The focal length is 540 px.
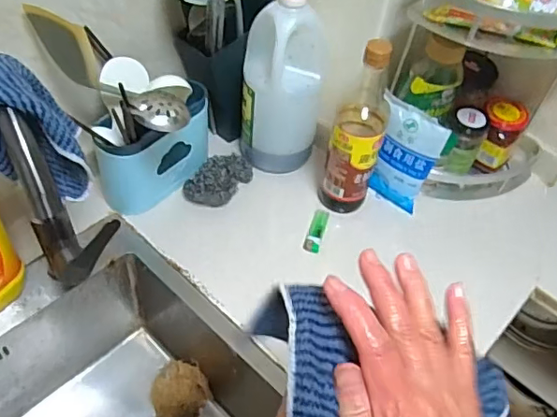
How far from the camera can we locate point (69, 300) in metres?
0.733

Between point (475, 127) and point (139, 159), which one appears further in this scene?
point (475, 127)

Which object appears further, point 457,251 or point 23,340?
point 457,251

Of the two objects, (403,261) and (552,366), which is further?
(552,366)

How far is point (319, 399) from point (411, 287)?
0.284 ft

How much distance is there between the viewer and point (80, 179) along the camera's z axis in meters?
0.463

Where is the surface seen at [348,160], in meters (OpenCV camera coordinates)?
(0.098, -0.067, 0.752)

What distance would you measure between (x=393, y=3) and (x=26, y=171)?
0.517 m

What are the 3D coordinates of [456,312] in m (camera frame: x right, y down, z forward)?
(0.106, 0.062, 0.323)

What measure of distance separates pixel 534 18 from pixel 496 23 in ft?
0.140

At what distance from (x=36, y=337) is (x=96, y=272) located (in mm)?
114

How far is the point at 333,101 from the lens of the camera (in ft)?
2.783

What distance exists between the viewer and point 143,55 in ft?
2.615

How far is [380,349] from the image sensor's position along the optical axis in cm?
27.6

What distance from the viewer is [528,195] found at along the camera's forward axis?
0.920 meters

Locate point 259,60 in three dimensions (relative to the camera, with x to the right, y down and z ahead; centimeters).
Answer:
(-2.7, -21.1, 76.7)

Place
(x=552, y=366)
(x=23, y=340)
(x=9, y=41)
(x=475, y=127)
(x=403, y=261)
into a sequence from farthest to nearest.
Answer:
(x=552, y=366)
(x=475, y=127)
(x=23, y=340)
(x=9, y=41)
(x=403, y=261)

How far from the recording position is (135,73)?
74.9 cm

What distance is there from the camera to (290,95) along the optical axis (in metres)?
0.780

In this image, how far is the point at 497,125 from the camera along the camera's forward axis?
2.859ft

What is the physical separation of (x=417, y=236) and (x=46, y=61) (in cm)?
58.9

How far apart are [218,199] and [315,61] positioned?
246 millimetres

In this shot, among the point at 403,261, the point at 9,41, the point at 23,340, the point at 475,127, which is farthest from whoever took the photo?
the point at 475,127
